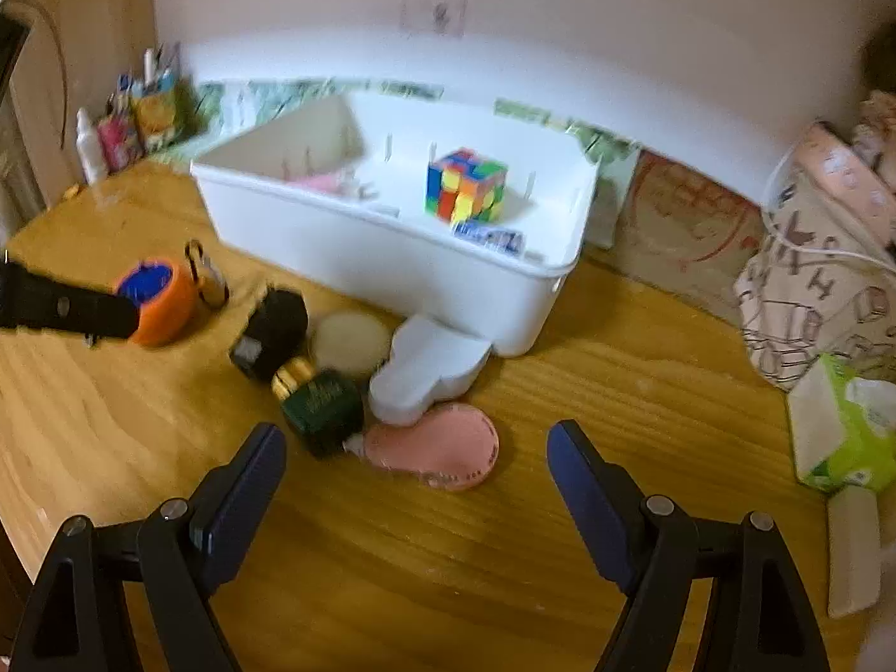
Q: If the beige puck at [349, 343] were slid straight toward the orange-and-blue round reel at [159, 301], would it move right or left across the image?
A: left
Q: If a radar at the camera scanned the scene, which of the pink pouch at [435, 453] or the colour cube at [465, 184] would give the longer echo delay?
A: the colour cube
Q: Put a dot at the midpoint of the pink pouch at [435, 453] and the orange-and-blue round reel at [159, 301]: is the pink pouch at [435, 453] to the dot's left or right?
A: right
